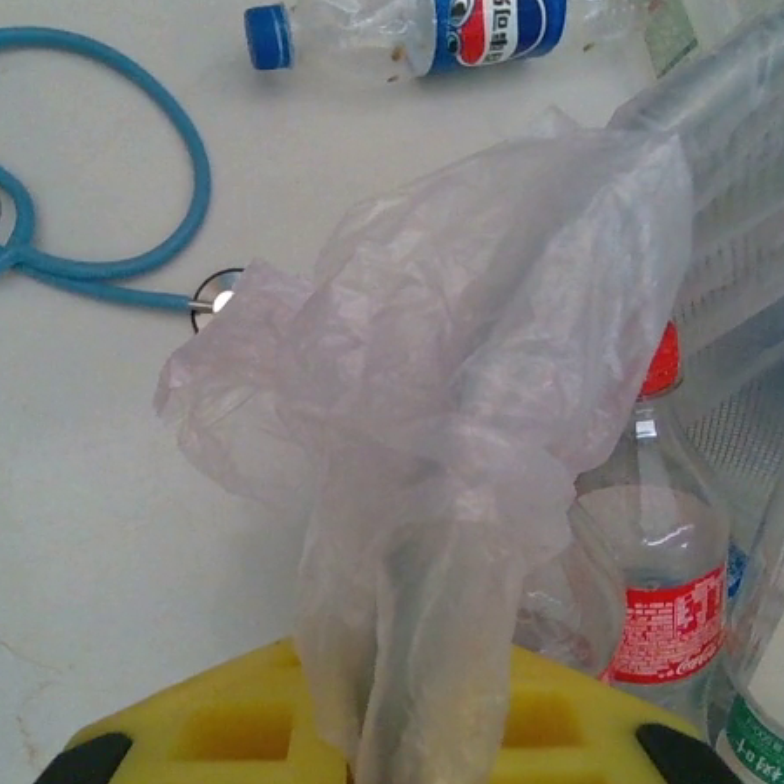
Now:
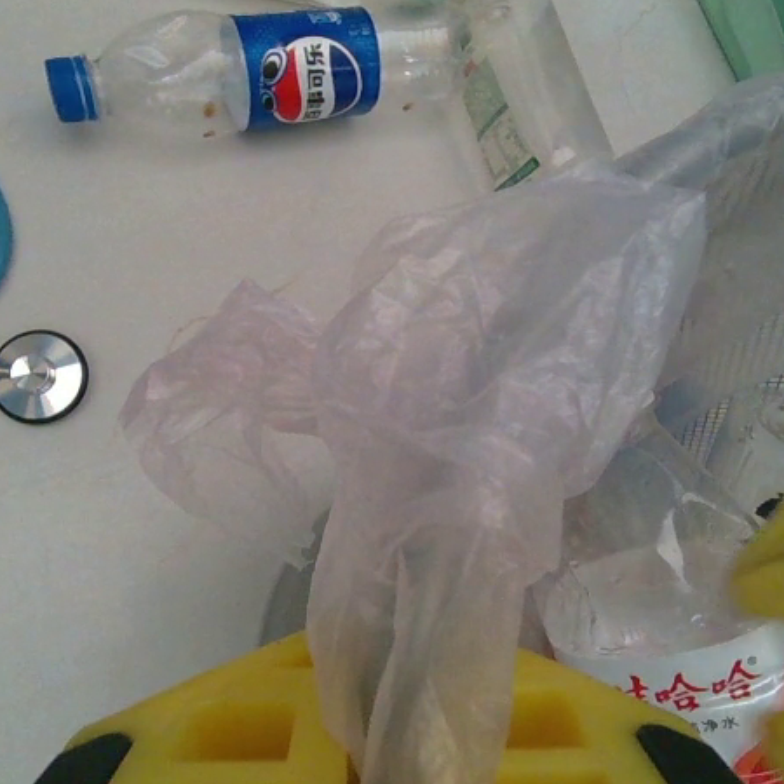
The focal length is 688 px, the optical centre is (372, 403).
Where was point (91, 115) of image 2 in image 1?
[285, 62]
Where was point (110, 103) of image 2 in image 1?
[302, 50]
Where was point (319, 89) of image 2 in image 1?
[503, 30]
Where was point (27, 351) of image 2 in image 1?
[223, 288]
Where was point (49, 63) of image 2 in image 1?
[249, 12]
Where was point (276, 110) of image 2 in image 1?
[459, 53]
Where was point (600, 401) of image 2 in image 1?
moved
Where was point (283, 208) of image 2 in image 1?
[459, 152]
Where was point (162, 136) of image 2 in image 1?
[345, 82]
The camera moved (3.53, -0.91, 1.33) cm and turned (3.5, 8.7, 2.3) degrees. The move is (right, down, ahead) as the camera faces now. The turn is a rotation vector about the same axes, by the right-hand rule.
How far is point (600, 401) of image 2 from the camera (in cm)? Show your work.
Same point in image 1: it moved, so can't triangulate
Estimated depth ≈ 9.2 cm
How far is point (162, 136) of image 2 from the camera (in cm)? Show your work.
Same point in image 1: (345, 82)
Lens distortion: small
Corrected for the turn = (345, 82) rotated by (-3.5, -8.7, -2.3) degrees = (229, 130)
Shift in x = 229 - 162 = 67 px
Pixels from centre = 229 - 372 = -143 px
Depth = (focal length * move right - pixels from centre * move ahead) / shift = (688 * 3.53 - (-143) * 1.33) / 67 = (2428.64 - (-190.19)) / 67 = 2618.83 / 67 = 39.1 cm
